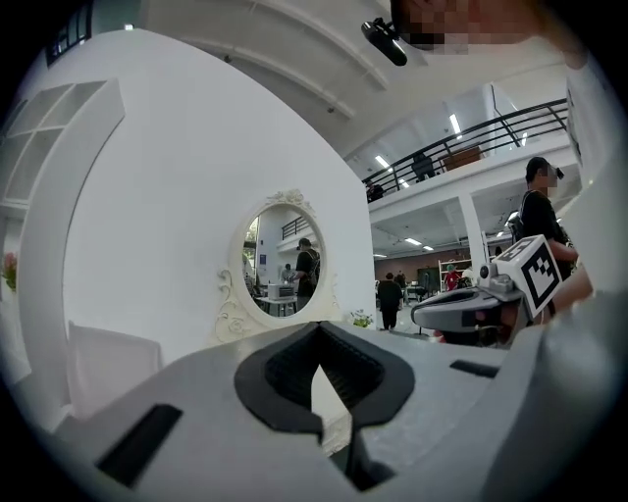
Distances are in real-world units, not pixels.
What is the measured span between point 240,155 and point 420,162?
397.8 centimetres

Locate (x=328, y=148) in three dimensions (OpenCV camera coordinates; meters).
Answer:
(0.119, -0.881, 1.138)

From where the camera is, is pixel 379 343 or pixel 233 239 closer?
pixel 379 343

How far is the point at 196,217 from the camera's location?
505 millimetres

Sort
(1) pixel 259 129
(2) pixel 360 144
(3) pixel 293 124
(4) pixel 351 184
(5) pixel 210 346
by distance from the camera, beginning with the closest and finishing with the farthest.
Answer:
(5) pixel 210 346 → (1) pixel 259 129 → (3) pixel 293 124 → (4) pixel 351 184 → (2) pixel 360 144

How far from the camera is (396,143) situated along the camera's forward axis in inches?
133.70

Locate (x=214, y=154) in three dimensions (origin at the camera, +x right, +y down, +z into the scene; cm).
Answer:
(-48.1, -46.1, 56.1)

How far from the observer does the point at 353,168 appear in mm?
4508

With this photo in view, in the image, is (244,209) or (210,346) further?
(244,209)

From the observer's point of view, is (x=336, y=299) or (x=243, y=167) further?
(x=336, y=299)

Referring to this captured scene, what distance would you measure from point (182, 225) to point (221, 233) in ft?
0.544

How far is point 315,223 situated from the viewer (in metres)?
0.852

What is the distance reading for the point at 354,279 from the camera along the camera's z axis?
1.018 metres

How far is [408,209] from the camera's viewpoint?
2.723 m

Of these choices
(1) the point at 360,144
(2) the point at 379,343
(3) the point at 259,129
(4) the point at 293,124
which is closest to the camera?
(2) the point at 379,343

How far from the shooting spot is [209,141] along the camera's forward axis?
1.802 feet

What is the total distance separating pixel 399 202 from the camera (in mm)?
2872

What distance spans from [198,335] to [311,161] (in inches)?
46.28

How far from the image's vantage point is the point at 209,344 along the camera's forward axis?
1.486 feet

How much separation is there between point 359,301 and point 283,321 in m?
0.608

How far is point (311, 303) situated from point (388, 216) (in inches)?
121.93

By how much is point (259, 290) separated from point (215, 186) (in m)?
0.508

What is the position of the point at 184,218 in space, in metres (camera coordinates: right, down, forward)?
(-0.521, -0.128, 0.479)
